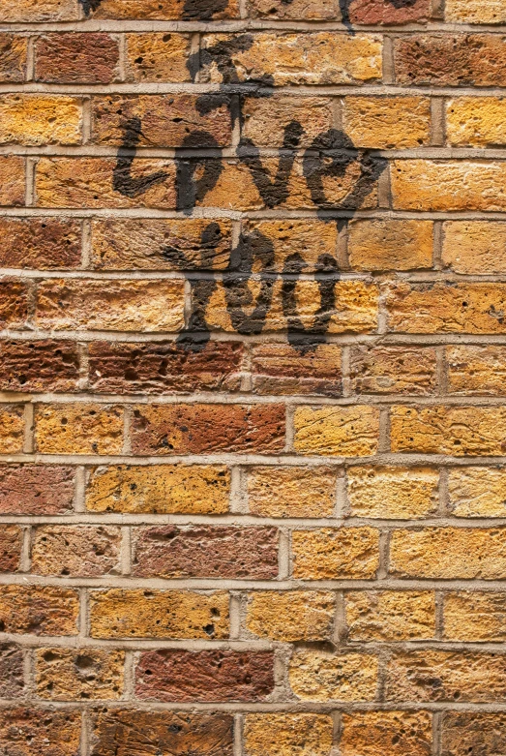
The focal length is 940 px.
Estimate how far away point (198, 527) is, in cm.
114.4
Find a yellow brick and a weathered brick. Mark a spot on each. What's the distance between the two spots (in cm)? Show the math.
Yellow brick: pixel (160, 489), depth ≈ 114.5 cm
Weathered brick: pixel (291, 58), depth ≈ 115.0 cm
Difference across the image ≈ 55.2 cm
Depth difference = 115.0 - 114.5 = 0.5 cm
Total distance = √(difference across the image² + depth difference²) = √(55.2² + 0.5²) = 55.2 cm
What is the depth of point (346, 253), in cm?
115.3
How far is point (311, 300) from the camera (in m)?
1.151
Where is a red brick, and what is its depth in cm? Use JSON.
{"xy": [207, 552], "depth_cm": 114.1}
